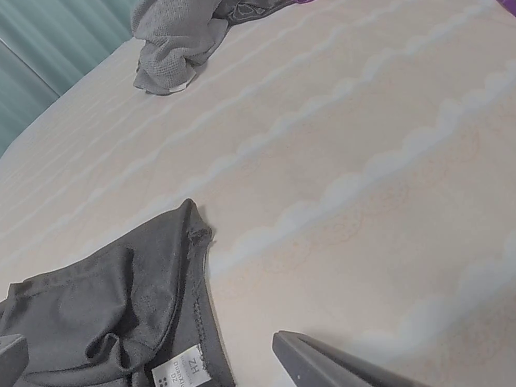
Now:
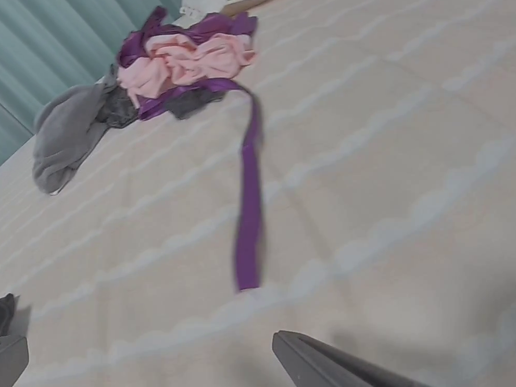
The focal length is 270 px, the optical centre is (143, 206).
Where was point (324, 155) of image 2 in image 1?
out of view
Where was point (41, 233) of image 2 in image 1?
[193, 122]
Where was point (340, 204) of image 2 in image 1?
out of view
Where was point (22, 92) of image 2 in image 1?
[49, 52]
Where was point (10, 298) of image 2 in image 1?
[193, 206]
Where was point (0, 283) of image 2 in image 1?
[120, 209]
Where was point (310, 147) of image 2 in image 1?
out of view
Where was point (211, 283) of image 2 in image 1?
out of view
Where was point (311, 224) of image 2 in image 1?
out of view
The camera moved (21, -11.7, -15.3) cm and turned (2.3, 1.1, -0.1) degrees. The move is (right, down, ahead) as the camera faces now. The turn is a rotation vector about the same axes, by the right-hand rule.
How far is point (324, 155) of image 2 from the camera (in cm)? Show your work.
Match in image 1: out of view, so can't triangulate
Estimated depth ≈ 17.3 cm
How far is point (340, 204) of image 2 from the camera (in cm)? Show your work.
Match in image 1: out of view, so can't triangulate
Estimated depth ≈ 14.4 cm
